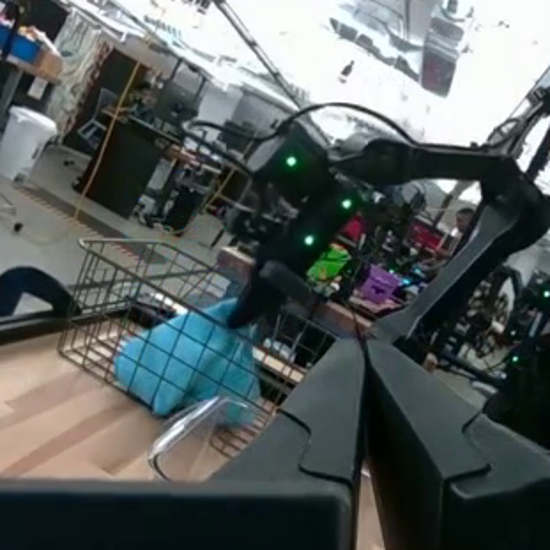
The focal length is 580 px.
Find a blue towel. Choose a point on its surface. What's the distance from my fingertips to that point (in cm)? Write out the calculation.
Where the fingertips would meet: at (368, 370), depth ≈ 11.0 cm
Blue towel: at (188, 363), depth ≈ 58.2 cm
Ahead = object depth − fingertip depth = 58.2 − 11.0 = 47.2 cm
Right of the fingertips ≈ -13.9 cm
Down from the fingertips ≈ 7.6 cm
Distance = √(ahead² + right² + down²) = √(47.2² + (-13.9)² + 7.6²) = 49.8 cm
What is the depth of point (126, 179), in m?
5.70
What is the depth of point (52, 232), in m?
4.22
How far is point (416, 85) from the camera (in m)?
5.31
